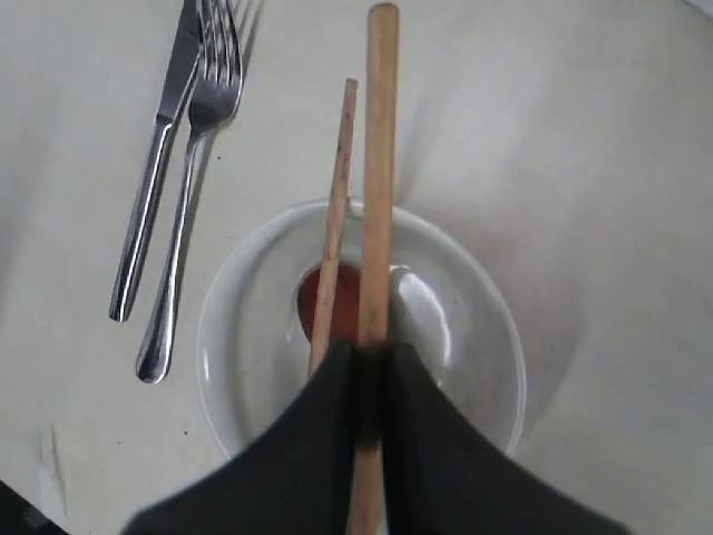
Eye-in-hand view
**Question:** Depth to the brown chopstick seen at (x=378, y=167), please. I need it in meters. A rough figure will do.
**Answer:** 0.12 metres

**Question:** Camera distance of the cream bowl seen at (x=468, y=323), in meters? A rough figure will do.
**Answer:** 0.23 metres

**Question:** What's the camera depth reading for point (x=335, y=498), in meters? A rough figure will do.
**Answer:** 0.06 metres

**Question:** From the camera's point of view, is point (x=66, y=143) or point (x=344, y=274) farther away?
**Answer:** point (x=66, y=143)

**Question:** How far back is point (x=703, y=213) relative to point (x=425, y=461), as seen by the camera, in meters? A rough figure will do.
**Answer:** 0.14 metres

**Question:** What distance is there between the brown chopstick seen at (x=378, y=167) and point (x=300, y=444), in meters? A rough figure will do.
**Answer:** 0.06 metres

**Question:** Which of point (x=630, y=515) and point (x=300, y=444) is at the front, depth-wise?
**Answer:** point (x=300, y=444)

**Question:** how far is the cream bowl seen at (x=468, y=323) from point (x=630, y=515) in real life
I need it in meters. A rough figure will do.
**Answer:** 0.10 metres

